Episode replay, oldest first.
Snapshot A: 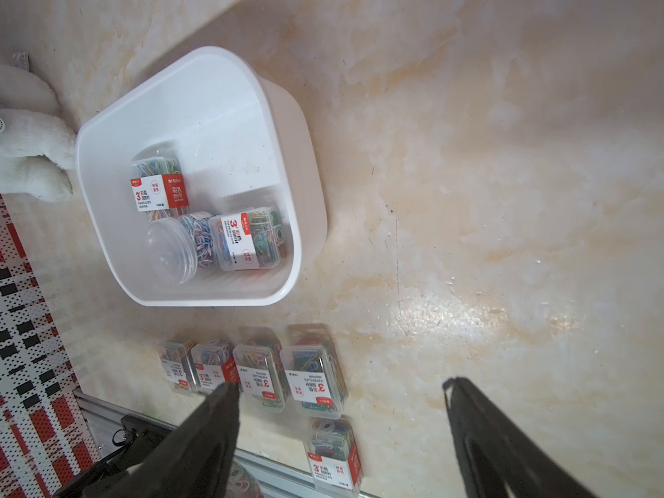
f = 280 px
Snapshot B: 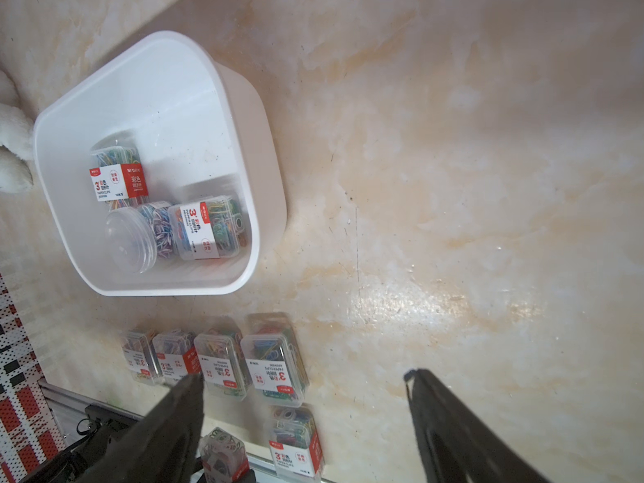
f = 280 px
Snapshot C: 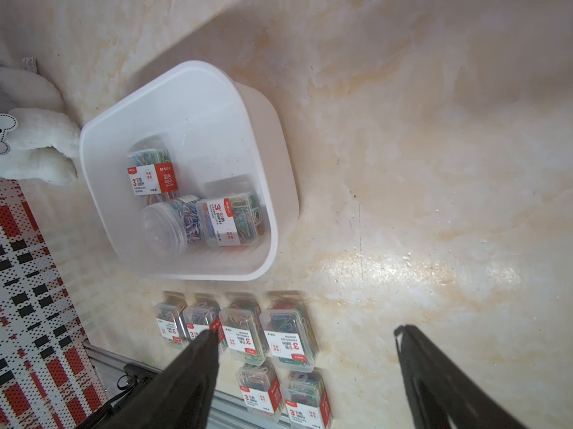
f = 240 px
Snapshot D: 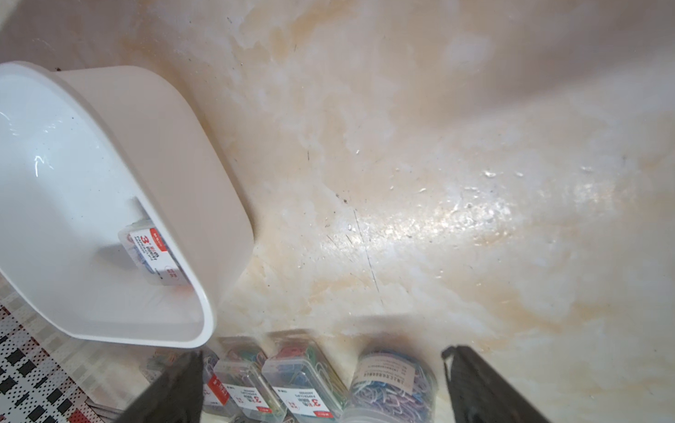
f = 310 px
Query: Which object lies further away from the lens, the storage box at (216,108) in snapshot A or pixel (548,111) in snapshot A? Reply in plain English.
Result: The storage box at (216,108) in snapshot A, it's more distant.
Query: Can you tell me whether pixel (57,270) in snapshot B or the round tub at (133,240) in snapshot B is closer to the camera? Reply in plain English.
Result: That would be the round tub at (133,240) in snapshot B.
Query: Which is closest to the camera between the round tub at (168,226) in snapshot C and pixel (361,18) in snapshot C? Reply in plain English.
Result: Pixel (361,18) in snapshot C is the nearer one.
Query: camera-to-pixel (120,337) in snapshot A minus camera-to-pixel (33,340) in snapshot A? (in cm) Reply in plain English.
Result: Just about -13.9 centimeters.
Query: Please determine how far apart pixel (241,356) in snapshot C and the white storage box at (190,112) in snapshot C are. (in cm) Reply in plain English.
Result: Straight line: 29.0 centimeters.
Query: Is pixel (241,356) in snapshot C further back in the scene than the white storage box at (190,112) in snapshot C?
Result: yes
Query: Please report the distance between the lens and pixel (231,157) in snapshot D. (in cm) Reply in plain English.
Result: 19.4 centimeters.
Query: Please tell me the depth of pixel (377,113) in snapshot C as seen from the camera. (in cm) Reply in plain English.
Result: That's 18.5 centimeters.
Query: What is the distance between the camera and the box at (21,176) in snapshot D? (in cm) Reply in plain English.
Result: Looks like 25.1 centimeters.
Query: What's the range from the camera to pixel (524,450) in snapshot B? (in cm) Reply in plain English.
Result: Maybe 22.0 centimeters.
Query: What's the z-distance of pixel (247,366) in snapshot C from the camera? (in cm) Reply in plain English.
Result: I'd estimate 34.3 centimeters.
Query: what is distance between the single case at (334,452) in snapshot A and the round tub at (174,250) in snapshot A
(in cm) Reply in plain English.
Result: Straight line: 24.1 centimeters.
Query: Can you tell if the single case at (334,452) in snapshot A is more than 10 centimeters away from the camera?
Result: yes
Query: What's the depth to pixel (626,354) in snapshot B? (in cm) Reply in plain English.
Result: It's about 18.1 centimeters away.
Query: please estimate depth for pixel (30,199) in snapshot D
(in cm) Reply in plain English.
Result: Roughly 26.2 centimeters from the viewpoint.
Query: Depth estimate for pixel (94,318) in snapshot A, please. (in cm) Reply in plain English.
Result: Pixel (94,318) in snapshot A sits about 50.9 centimeters away.
